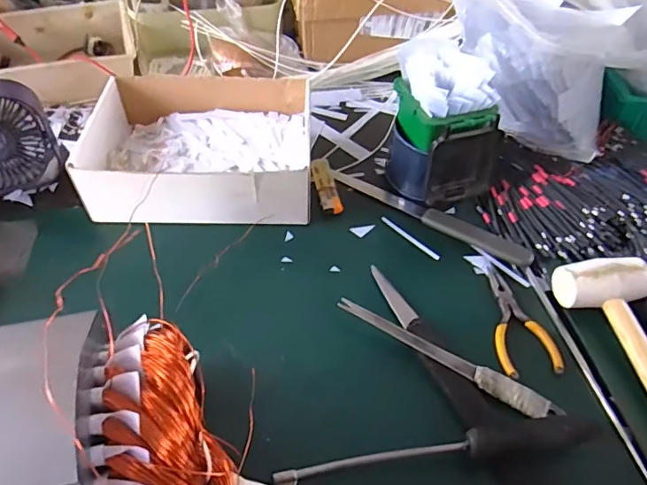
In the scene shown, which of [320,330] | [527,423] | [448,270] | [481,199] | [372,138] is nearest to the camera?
[527,423]

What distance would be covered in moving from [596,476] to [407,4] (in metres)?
0.64

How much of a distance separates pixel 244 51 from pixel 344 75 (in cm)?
15.1

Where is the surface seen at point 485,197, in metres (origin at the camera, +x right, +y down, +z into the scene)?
(0.188, -0.052, 0.576)

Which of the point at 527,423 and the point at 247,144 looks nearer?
the point at 527,423

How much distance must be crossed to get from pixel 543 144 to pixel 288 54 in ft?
1.32

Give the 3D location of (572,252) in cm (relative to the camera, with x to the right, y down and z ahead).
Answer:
(26.5, 1.1, 52.8)

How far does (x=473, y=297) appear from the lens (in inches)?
19.85

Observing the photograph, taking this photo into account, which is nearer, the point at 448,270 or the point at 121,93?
the point at 448,270

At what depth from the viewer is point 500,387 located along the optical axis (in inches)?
16.81

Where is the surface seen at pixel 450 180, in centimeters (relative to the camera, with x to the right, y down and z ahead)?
(14.1, -6.9, 54.7)

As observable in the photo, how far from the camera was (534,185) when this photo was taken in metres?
0.57

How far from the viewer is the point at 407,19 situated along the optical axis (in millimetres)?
752

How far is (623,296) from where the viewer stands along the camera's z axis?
465mm

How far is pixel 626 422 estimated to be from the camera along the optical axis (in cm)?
41.9

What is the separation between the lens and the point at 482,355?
46.5cm

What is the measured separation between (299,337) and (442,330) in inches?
5.59

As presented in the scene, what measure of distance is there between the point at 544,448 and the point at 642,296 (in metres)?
0.19

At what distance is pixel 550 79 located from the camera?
54.1 centimetres

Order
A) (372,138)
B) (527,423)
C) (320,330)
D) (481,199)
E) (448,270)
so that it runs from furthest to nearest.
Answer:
1. (372,138)
2. (481,199)
3. (448,270)
4. (320,330)
5. (527,423)

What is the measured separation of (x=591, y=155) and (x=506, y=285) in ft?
0.70

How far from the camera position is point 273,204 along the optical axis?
523 millimetres

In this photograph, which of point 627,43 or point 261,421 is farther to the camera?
point 627,43
